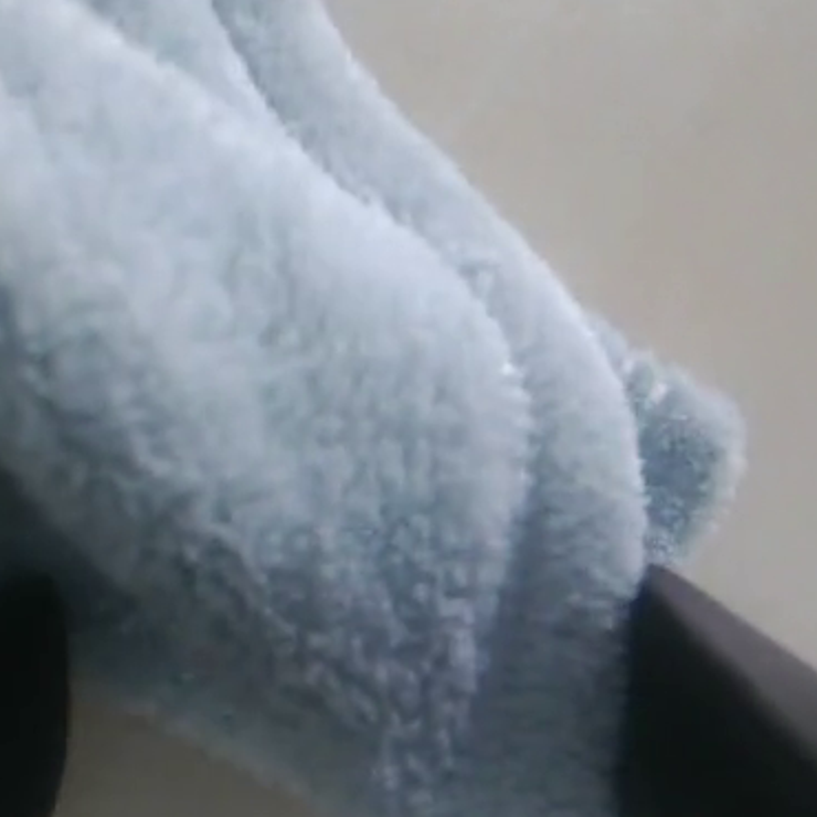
The towel at <51, 259> is positioned to the gripper's left.
